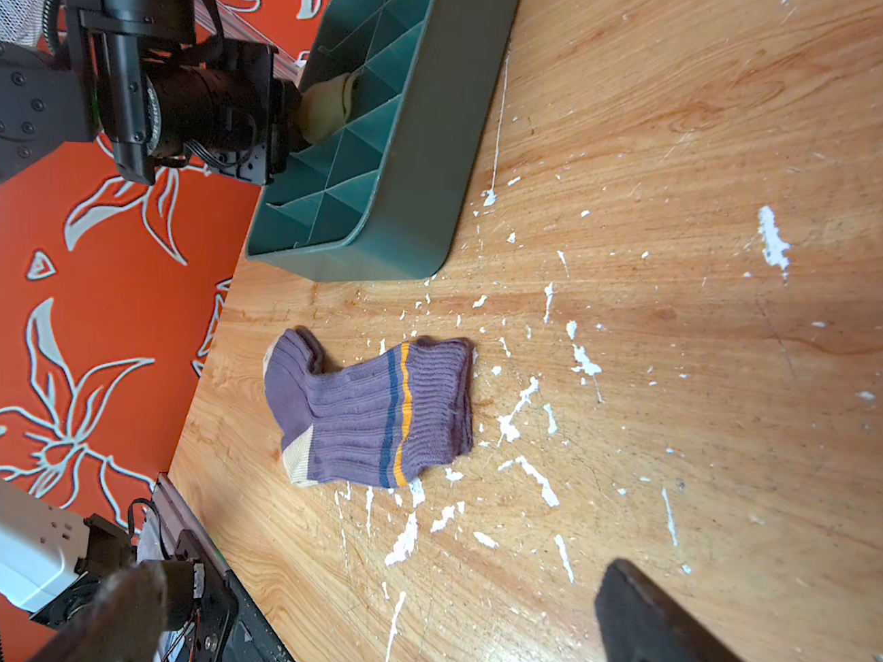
(1) Relative to the gripper, where exactly is the dark green divided tray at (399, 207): left/right, above/below, ahead/behind?
Solution: 0.016 metres to the right, 0.015 metres up, 0.244 metres forward.
(2) Along the approach direction, how far is the sock at (376, 420) past the fingertips?
Solution: 0.212 metres.
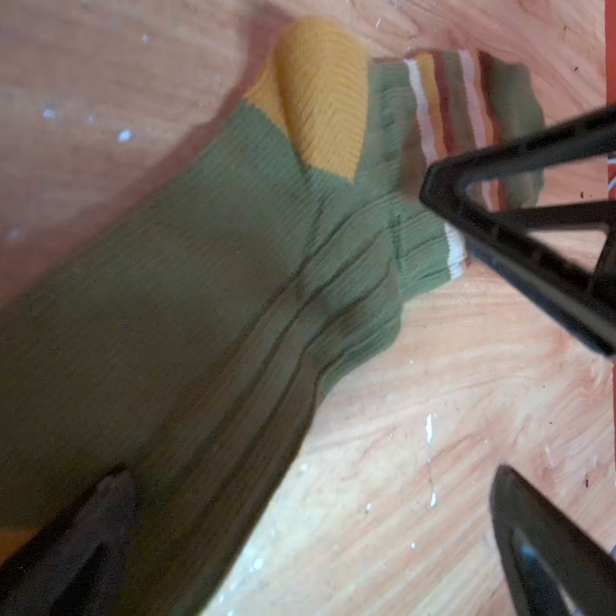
(3) Relative to the gripper, where exactly is the ribbed olive green fabric sock: left/right, above/below, ahead/behind?
Solution: 0.037 metres to the left, 0.024 metres up, 0.021 metres forward.
